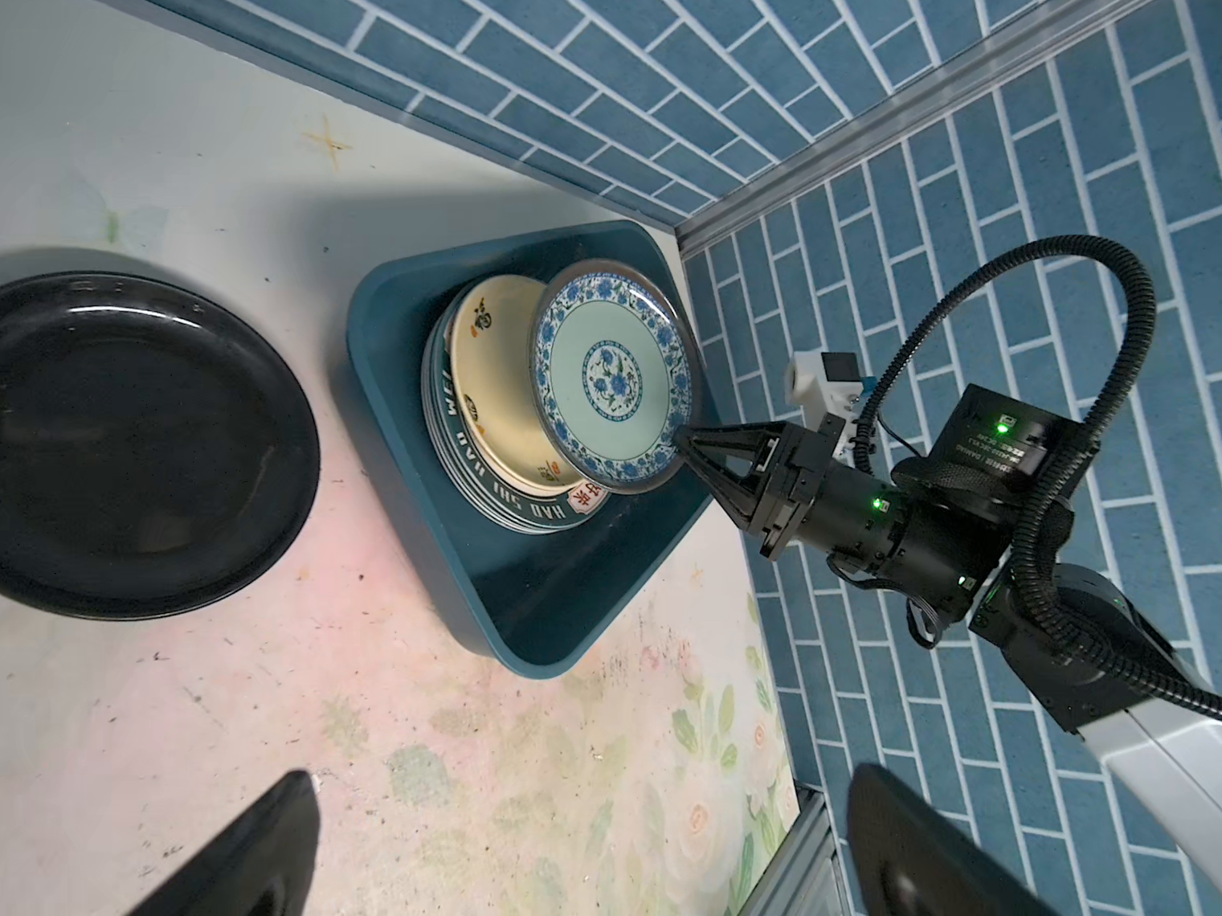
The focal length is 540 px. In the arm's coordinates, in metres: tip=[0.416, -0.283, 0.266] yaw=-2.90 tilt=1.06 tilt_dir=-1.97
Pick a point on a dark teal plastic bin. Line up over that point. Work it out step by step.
Dark teal plastic bin: pixel (529, 596)
Going straight down, the gripper lands at: (187, 716)
Offset right in the picture ≈ 0.202 m
Offset up in the picture ≈ 0.066 m
Picture right, in the arm's axes = (cos(yaw), sin(yaw)) = (cos(-2.90), sin(-2.90)) = (-0.971, -0.239)
Picture up, in the arm's axes = (-sin(yaw), cos(yaw)) = (0.239, -0.971)
Move = offset right × picture right + offset up × picture up = 0.202 × (-0.971, -0.239) + 0.066 × (0.239, -0.971) = (-0.180, -0.112) m
New position = tip + move = (0.416, -0.283) + (-0.180, -0.112) = (0.236, -0.395) m
Distance to move = √((-0.180)² + (-0.112)²) = 0.212 m
Already lined up (within 0.02 m)? 0.212 ≥ 0.02, so no
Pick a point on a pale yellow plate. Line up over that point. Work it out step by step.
Pale yellow plate: pixel (491, 328)
Going straight down, the gripper lands at: (187, 716)
Offset right in the picture ≈ 0.126 m
Offset up in the picture ≈ 0.232 m
Picture right, in the arm's axes = (cos(yaw), sin(yaw)) = (cos(-2.90), sin(-2.90)) = (-0.971, -0.239)
Picture up, in the arm's axes = (-sin(yaw), cos(yaw)) = (0.239, -0.971)
Move = offset right × picture right + offset up × picture up = 0.126 × (-0.971, -0.239) + 0.232 × (0.239, -0.971) = (-0.067, -0.255) m
New position = tip + move = (0.416, -0.283) + (-0.067, -0.255) = (0.349, -0.538) m
Distance to move = √((-0.067)² + (-0.255)²) = 0.264 m
Already lined up (within 0.02 m)? 0.264 ≥ 0.02, so no
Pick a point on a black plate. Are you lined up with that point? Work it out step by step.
Black plate: pixel (105, 431)
Going straight down, the gripper lands at: (187, 716)
Offset right in the picture ≈ -0.055 m
Offset up in the picture ≈ 0.116 m
Picture right, in the arm's axes = (cos(yaw), sin(yaw)) = (cos(-2.90), sin(-2.90)) = (-0.971, -0.239)
Picture up, in the arm's axes = (-sin(yaw), cos(yaw)) = (0.239, -0.971)
Move = offset right × picture right + offset up × picture up = -0.055 × (-0.971, -0.239) + 0.116 × (0.239, -0.971) = (0.081, -0.099) m
New position = tip + move = (0.416, -0.283) + (0.081, -0.099) = (0.497, -0.382) m
Distance to move = √(0.081² + (-0.099)²) = 0.128 m
Lined up (within 0.02 m)? 0.128 ≥ 0.02, so no
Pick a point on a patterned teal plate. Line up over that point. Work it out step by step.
Patterned teal plate: pixel (614, 351)
Going straight down, the gripper lands at: (187, 716)
Offset right in the picture ≈ 0.197 m
Offset up in the picture ≈ 0.222 m
Picture right, in the arm's axes = (cos(yaw), sin(yaw)) = (cos(-2.90), sin(-2.90)) = (-0.971, -0.239)
Picture up, in the arm's axes = (-sin(yaw), cos(yaw)) = (0.239, -0.971)
Move = offset right × picture right + offset up × picture up = 0.197 × (-0.971, -0.239) + 0.222 × (0.239, -0.971) = (-0.138, -0.263) m
New position = tip + move = (0.416, -0.283) + (-0.138, -0.263) = (0.278, -0.546) m
Distance to move = √((-0.138)² + (-0.263)²) = 0.297 m
Already lined up (within 0.02 m)? 0.297 ≥ 0.02, so no
